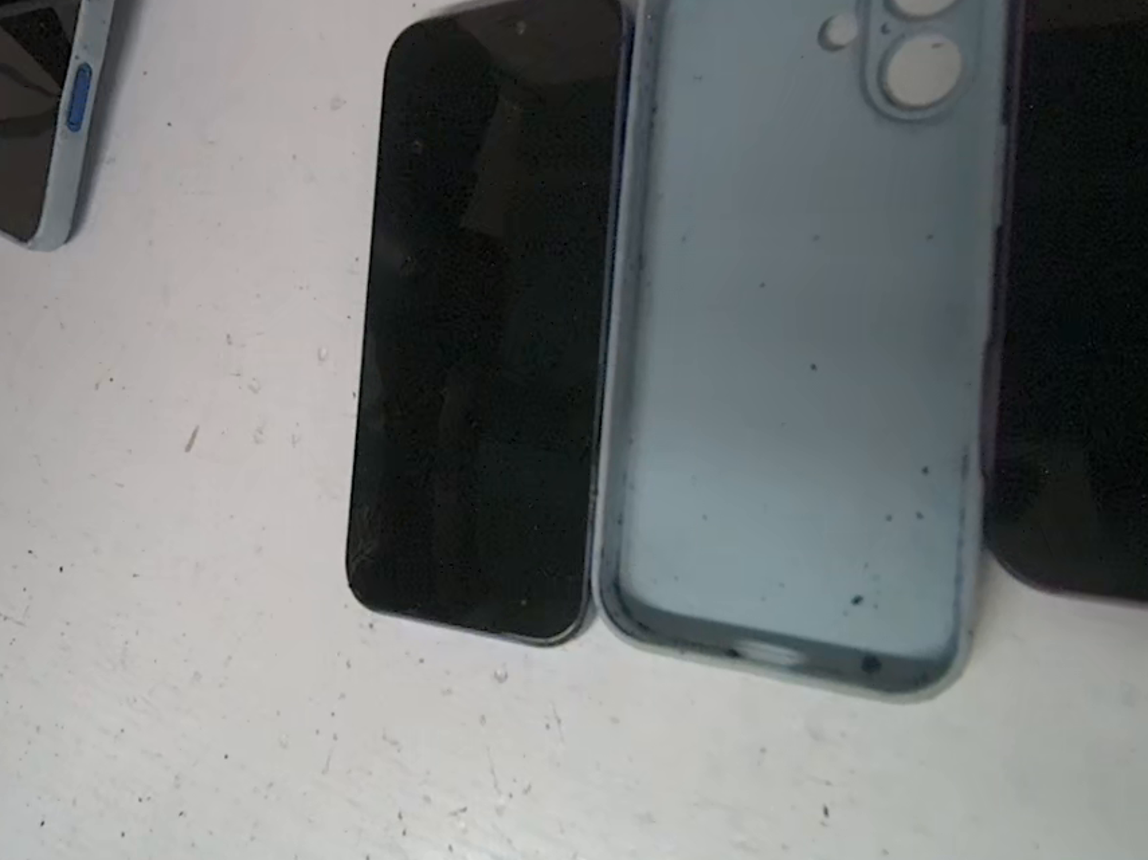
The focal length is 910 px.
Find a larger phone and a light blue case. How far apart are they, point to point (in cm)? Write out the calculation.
Larger phone: at (502, 85), depth ≈ 22.6 cm
Light blue case: at (790, 521), depth ≈ 18.8 cm
Offset in the image plane ≈ 11.4 cm
Depth offset = 22.6 - 18.8 = 3.8 cm
Distance = √(offset in the image plane² + depth offset²) = √(11.4² + 3.8²) = 12.0 cm
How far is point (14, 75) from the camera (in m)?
0.333
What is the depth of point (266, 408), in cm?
26.9
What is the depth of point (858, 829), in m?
0.178
